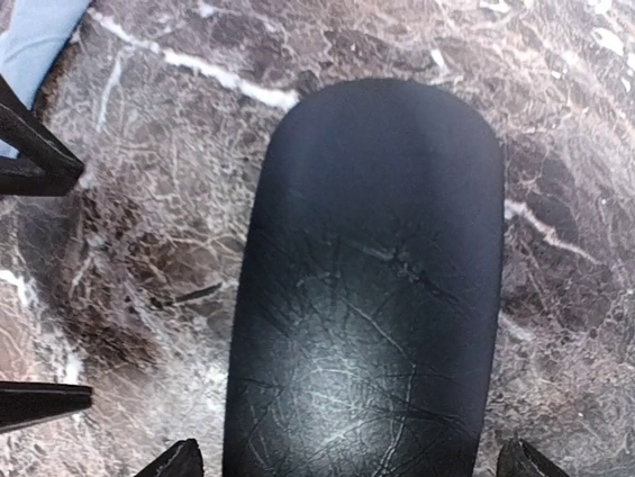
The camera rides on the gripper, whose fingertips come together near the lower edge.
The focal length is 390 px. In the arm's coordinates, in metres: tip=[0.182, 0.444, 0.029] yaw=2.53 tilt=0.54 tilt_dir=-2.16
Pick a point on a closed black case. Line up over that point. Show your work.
Closed black case: at (365, 315)
Spot straight below the gripper: (350, 466)
Gap right in the picture ~ 0.004 m
Gap up in the picture ~ 0.042 m
Picture right, in the arm's axes = (cos(yaw), sin(yaw)) = (cos(2.53), sin(2.53)) = (-0.819, 0.574)
Picture up, in the arm's axes = (-sin(yaw), cos(yaw)) = (-0.574, -0.819)
Move = gap right * picture right + gap up * picture up = 0.004 * (-0.819, 0.574) + 0.042 * (-0.574, -0.819) = (-0.027, -0.032) m
Goal = tip + move = (0.182, 0.444) + (-0.027, -0.032) = (0.155, 0.412) m
Distance to move = sqrt((-0.027)**2 + (-0.032)**2) = 0.042 m
Lined up before moving (within 0.02 m)? 0.042 >= 0.02, so no
